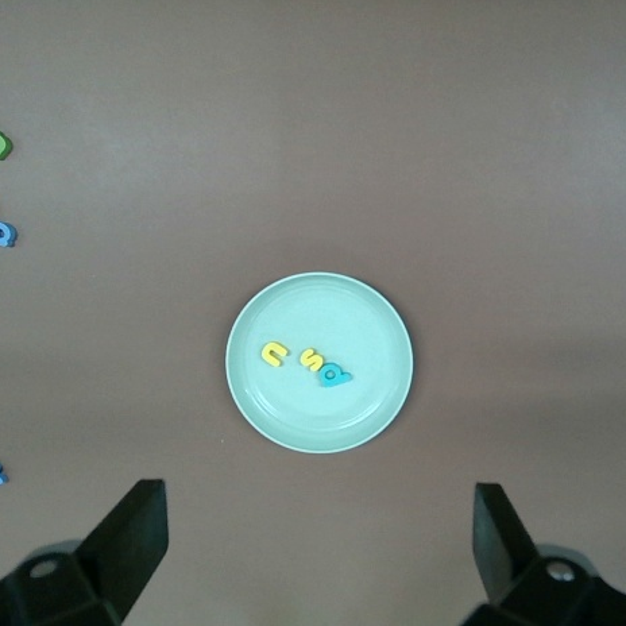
Along the approach direction, how far is the blue plate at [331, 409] past the fingertips? -> 410 mm more.
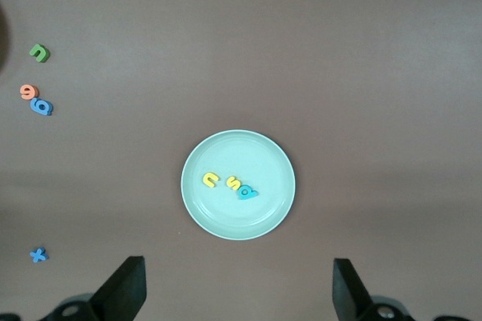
Along the approach direction, how far is the blue plate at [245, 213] past the fingertips? -> 410 mm more.
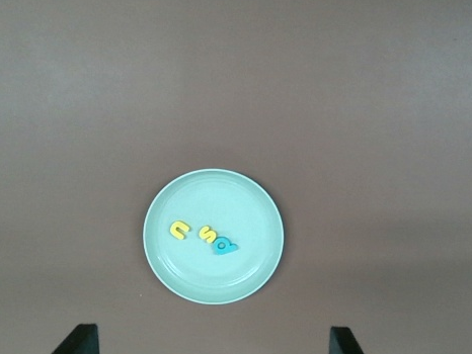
Along the approach direction, how far is the blue plate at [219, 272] past the fingertips? -> 410 mm more.
